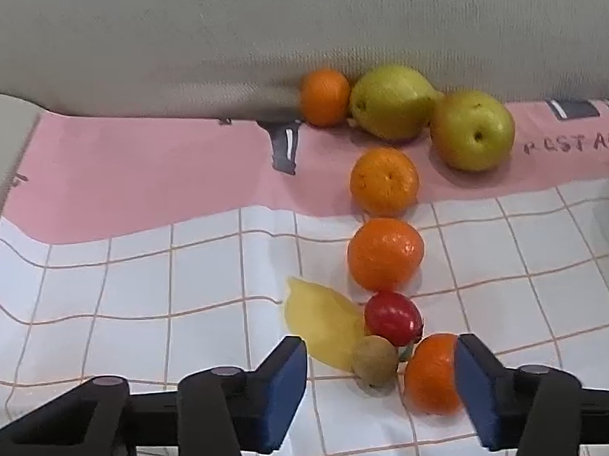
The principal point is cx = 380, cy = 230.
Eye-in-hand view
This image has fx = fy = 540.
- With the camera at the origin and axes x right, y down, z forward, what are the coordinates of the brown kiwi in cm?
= [-0.5, 7.4, 27.1]
